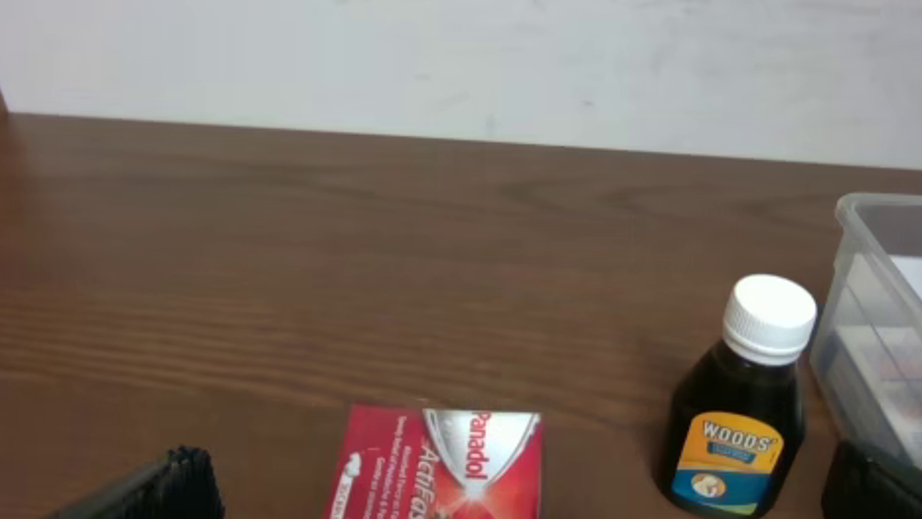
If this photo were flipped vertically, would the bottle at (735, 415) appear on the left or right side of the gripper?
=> right
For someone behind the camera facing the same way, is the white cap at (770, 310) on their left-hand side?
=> no
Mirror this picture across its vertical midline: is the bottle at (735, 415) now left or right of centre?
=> left
